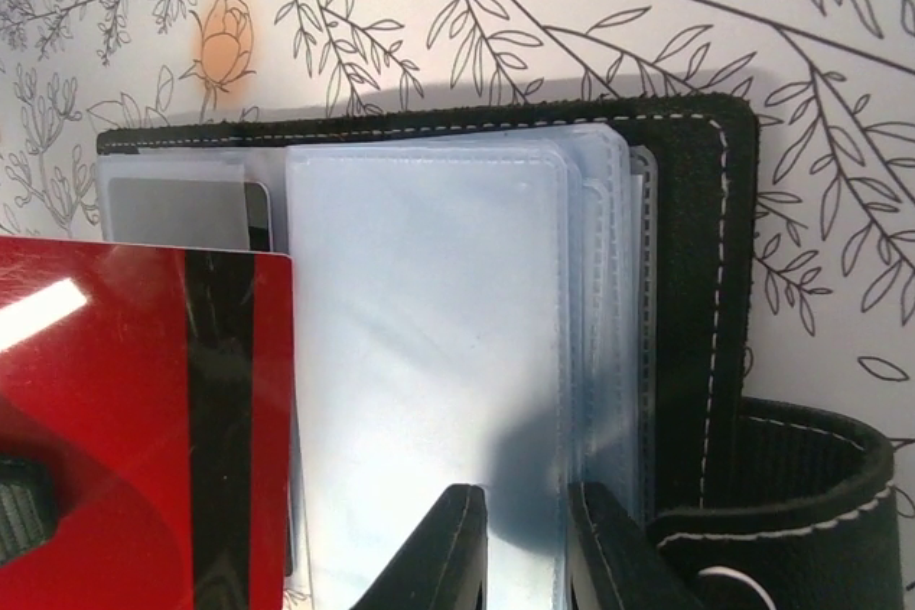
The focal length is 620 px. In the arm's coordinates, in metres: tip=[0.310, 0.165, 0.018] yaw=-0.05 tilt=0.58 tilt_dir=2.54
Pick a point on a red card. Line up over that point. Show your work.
Red card: at (113, 348)
Spot straight below the gripper: (534, 516)
Offset right in the image ~ -0.066 m
Offset up in the image ~ 0.025 m
Image right, in the arm's axes = (cos(yaw), sin(yaw)) = (cos(-0.05), sin(-0.05)) = (0.999, -0.050)
Image up, in the arm's axes = (-sin(yaw), cos(yaw)) = (0.050, 0.999)
Move = offset right * image right + offset up * image up = -0.066 * (0.999, -0.050) + 0.025 * (0.050, 0.999) = (-0.065, 0.028) m
New position = tip + move = (0.310, 0.165) + (-0.065, 0.028) = (0.245, 0.193) m
Distance to move = sqrt((-0.065)**2 + 0.028**2) = 0.071 m
Lined up before moving (within 0.02 m)? 0.071 >= 0.02, so no
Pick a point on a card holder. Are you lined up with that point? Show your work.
Card holder: at (768, 475)
Spot straight below the gripper: (534, 516)
Offset right in the image ~ 0.033 m
Offset up in the image ~ 0.011 m
Image right, in the arm's axes = (cos(yaw), sin(yaw)) = (cos(-0.05), sin(-0.05)) = (0.999, -0.050)
Image up, in the arm's axes = (-sin(yaw), cos(yaw)) = (0.050, 0.999)
Move = offset right * image right + offset up * image up = 0.033 * (0.999, -0.050) + 0.011 * (0.050, 0.999) = (0.034, 0.009) m
New position = tip + move = (0.310, 0.165) + (0.034, 0.009) = (0.344, 0.174) m
Distance to move = sqrt(0.034**2 + 0.009**2) = 0.035 m
Lined up (within 0.02 m)? 0.035 >= 0.02, so no
